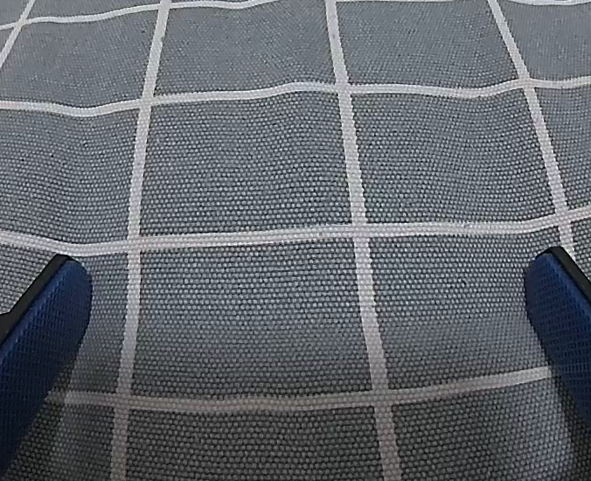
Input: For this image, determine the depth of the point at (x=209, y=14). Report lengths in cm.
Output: The depth is 14.1 centimeters.
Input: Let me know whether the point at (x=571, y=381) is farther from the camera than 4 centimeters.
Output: Yes.
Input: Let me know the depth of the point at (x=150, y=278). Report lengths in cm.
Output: 11.0 centimeters, roughly.
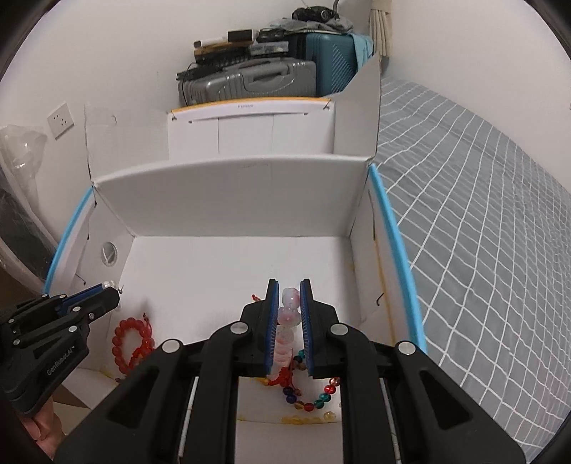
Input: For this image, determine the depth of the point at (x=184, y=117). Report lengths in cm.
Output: The depth is 37.0 centimeters.
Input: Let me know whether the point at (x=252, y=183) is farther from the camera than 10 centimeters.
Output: Yes.
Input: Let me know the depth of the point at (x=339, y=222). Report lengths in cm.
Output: 26.0 centimeters, roughly.
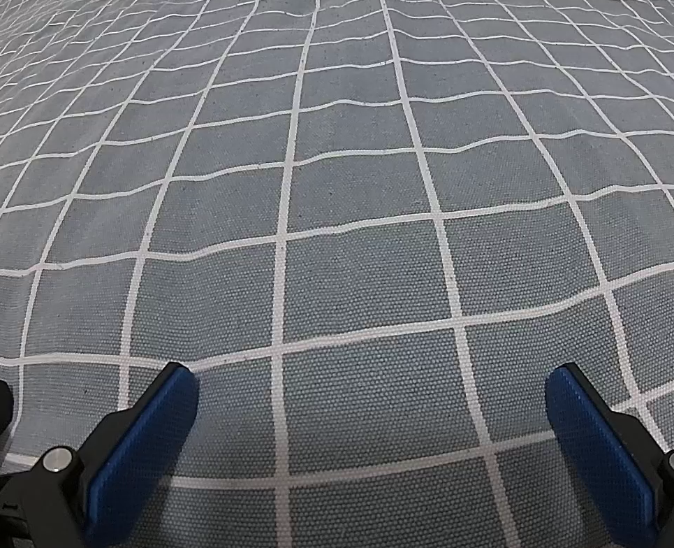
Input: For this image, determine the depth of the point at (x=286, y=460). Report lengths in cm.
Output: The depth is 10.1 centimeters.
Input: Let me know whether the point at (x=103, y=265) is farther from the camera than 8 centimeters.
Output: Yes.
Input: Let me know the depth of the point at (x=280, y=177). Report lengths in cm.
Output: 15.9 centimeters, roughly.
